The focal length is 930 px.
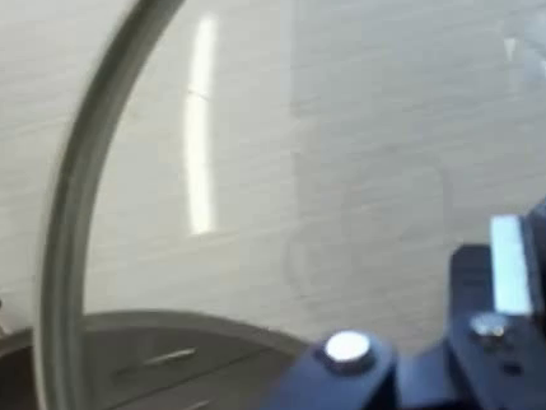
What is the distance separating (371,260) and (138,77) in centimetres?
6.6

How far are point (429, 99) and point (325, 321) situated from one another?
0.055 metres

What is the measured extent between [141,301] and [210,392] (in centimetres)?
2.6

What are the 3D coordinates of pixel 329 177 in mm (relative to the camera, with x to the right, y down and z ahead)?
(13, -6, 214)

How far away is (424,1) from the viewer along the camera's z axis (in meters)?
0.209

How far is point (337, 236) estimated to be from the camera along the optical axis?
0.702 ft

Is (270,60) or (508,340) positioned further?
(270,60)

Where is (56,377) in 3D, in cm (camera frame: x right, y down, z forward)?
(-4.5, 3.7, 22.1)

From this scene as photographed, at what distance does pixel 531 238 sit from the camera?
0.489ft

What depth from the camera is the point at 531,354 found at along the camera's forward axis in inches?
4.56

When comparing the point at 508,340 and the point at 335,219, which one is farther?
the point at 335,219

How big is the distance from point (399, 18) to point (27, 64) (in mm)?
253

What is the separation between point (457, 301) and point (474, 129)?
0.078 meters

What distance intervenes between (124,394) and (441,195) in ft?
0.274

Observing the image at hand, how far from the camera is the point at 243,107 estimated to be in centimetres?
21.7

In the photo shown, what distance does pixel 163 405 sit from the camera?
0.222 meters

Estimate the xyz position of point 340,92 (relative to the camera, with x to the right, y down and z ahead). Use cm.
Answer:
(1.5, -2.6, 21.3)

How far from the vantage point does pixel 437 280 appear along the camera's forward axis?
208mm

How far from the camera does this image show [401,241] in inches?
8.29

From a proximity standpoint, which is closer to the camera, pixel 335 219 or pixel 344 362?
pixel 344 362

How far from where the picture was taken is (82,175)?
22.1 centimetres
